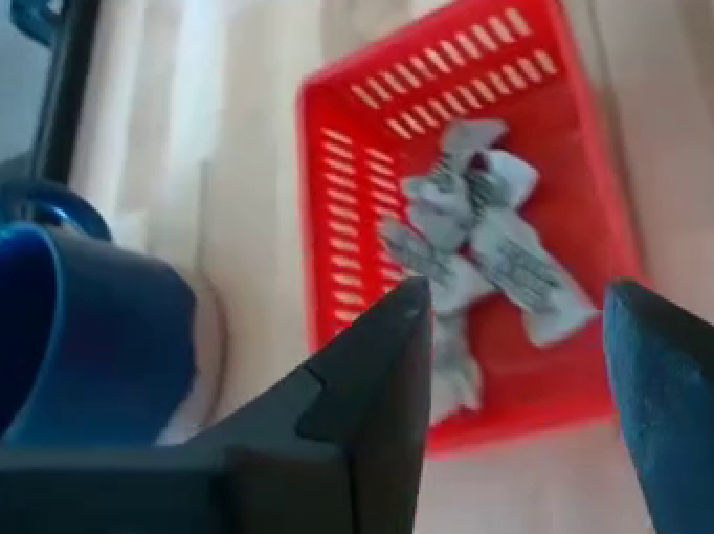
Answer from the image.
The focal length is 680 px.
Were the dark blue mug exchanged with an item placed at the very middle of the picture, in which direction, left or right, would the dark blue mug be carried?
right
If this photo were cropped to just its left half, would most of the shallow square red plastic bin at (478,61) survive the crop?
no
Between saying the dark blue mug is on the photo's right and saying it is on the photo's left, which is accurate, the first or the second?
the second
